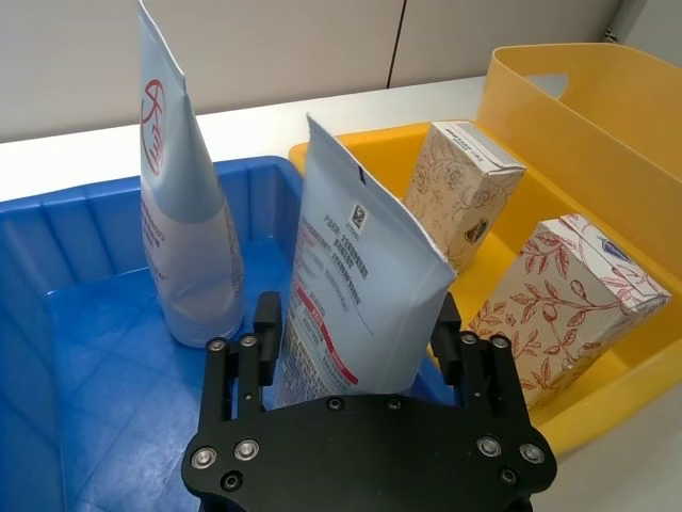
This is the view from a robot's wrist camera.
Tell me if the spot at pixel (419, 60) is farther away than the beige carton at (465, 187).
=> Yes.
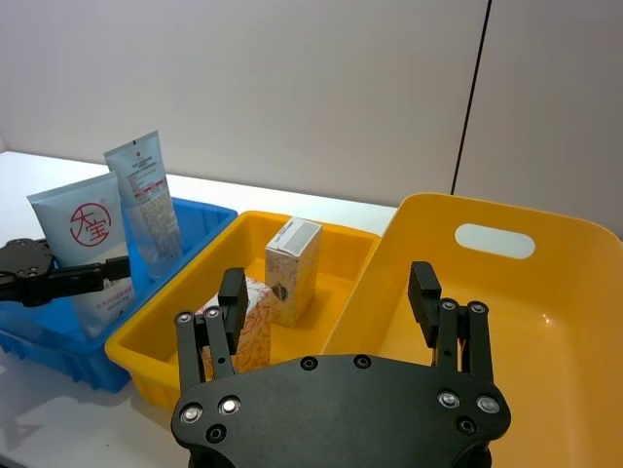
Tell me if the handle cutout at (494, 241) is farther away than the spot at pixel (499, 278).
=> Yes.
